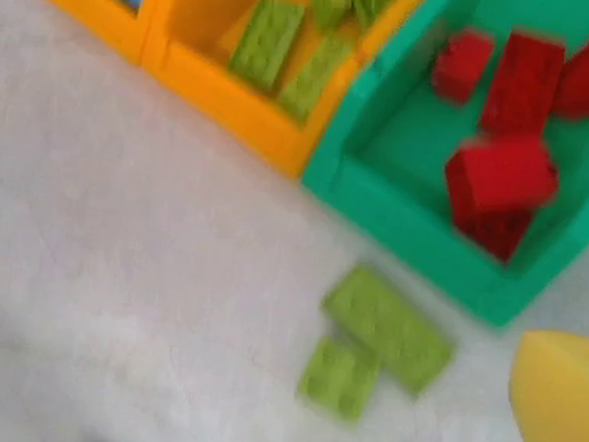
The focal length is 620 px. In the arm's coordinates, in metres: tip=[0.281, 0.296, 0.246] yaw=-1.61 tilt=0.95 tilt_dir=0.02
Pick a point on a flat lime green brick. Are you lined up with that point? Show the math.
Flat lime green brick: at (386, 328)
Going straight down, the gripper lands at: (281, 431)
Offset right in the image ≈ 0.055 m
Offset up in the image ≈ 0.046 m
Image right, in the arm's axes = (cos(yaw), sin(yaw)) = (cos(-1.61), sin(-1.61)) = (-0.039, -0.999)
Image up, in the arm's axes = (-sin(yaw), cos(yaw)) = (0.999, -0.039)
Move = offset right * image right + offset up * image up = 0.055 * (-0.039, -0.999) + 0.046 * (0.999, -0.039) = (0.044, -0.057) m
Target = tip + move = (0.281, 0.296) + (0.044, -0.057) = (0.325, 0.239) m
Distance to move = sqrt(0.044^2 + (-0.057)^2) = 0.072 m
Lined up (within 0.02 m)? 0.072 >= 0.02, so no
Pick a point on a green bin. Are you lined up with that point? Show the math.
Green bin: at (392, 227)
Going straight down, the gripper lands at: (281, 431)
Offset right in the image ≈ 0.060 m
Offset up in the image ≈ 0.087 m
Image right, in the arm's axes = (cos(yaw), sin(yaw)) = (cos(-1.61), sin(-1.61)) = (-0.039, -0.999)
Image up, in the arm's axes = (-sin(yaw), cos(yaw)) = (0.999, -0.039)
Move = offset right * image right + offset up * image up = 0.060 * (-0.039, -0.999) + 0.087 * (0.999, -0.039) = (0.085, -0.063) m
Target = tip + move = (0.281, 0.296) + (0.085, -0.063) = (0.366, 0.233) m
Distance to move = sqrt(0.085^2 + (-0.063)^2) = 0.106 m
Lined up (within 0.02 m)? 0.106 >= 0.02, so no
